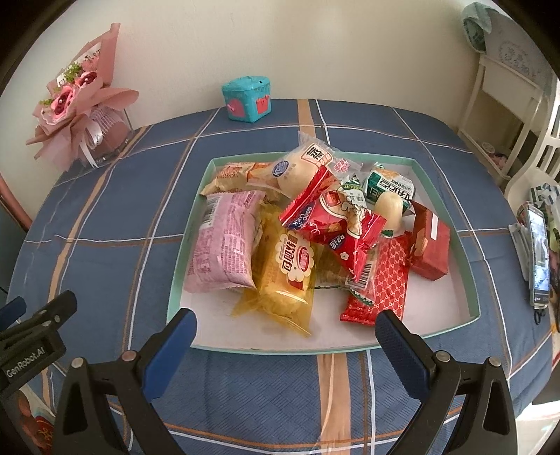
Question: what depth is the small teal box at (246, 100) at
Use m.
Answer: 0.326 m.

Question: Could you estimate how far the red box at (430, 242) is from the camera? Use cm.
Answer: 17.3 cm.

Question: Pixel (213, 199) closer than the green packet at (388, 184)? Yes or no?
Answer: Yes.

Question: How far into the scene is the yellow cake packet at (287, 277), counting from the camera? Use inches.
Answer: 5.9 in.

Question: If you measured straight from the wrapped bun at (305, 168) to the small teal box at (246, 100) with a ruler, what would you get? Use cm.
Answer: 26.2 cm.

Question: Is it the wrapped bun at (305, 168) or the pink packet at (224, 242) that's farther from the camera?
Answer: The wrapped bun.

